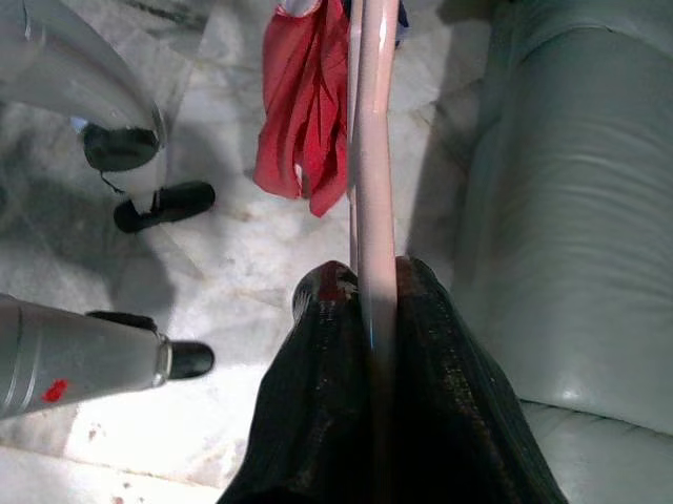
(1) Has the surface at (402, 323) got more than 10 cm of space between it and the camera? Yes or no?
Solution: No
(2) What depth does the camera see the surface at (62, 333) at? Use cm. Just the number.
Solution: 31.2
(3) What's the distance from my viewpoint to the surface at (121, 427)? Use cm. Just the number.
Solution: 70.9
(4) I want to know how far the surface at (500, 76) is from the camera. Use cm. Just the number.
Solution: 82.6
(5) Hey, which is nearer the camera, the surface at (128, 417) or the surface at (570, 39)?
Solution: surface at (570, 39)
